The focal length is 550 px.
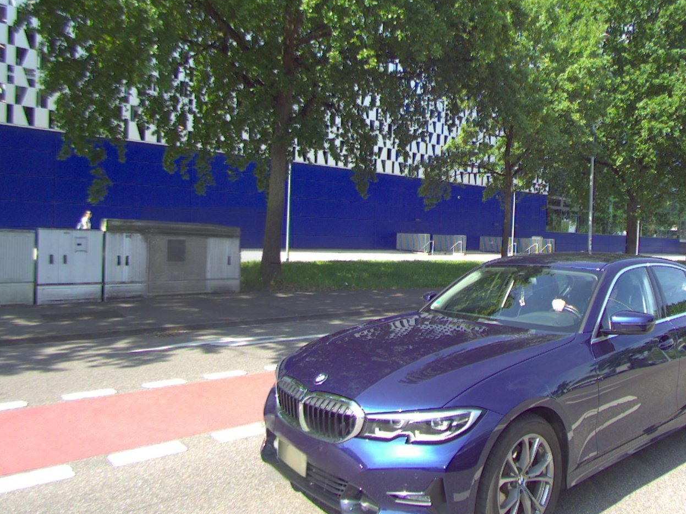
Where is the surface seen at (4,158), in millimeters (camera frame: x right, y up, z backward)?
(-13577, 3857, -23842)

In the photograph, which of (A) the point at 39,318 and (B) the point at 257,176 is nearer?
(A) the point at 39,318

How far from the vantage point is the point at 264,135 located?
15427mm

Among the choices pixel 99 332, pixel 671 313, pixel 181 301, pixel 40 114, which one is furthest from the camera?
pixel 40 114

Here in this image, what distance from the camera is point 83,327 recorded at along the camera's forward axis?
9.40 metres

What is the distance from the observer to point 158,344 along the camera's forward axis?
843 cm

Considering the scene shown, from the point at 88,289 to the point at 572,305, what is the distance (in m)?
10.7

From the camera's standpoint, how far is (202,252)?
13.3 meters

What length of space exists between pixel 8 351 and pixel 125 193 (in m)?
19.5

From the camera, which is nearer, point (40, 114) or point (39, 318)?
point (39, 318)

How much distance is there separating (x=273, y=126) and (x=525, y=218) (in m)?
32.1

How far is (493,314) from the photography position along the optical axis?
4928mm

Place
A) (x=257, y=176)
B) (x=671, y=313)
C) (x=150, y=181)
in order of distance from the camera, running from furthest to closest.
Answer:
(x=150, y=181) → (x=257, y=176) → (x=671, y=313)

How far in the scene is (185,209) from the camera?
27.9m

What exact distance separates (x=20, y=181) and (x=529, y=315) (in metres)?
24.6

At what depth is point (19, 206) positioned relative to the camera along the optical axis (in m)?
24.2

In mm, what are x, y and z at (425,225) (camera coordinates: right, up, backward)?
(5696, 2081, -36731)

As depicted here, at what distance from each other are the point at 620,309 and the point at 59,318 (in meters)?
9.44

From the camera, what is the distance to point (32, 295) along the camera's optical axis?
38.1ft

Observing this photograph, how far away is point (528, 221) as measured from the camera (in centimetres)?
4287

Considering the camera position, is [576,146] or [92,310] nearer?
[92,310]

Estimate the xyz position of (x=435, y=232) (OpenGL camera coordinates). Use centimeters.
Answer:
(645, 162, -3721)

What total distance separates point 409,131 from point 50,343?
41.7 ft
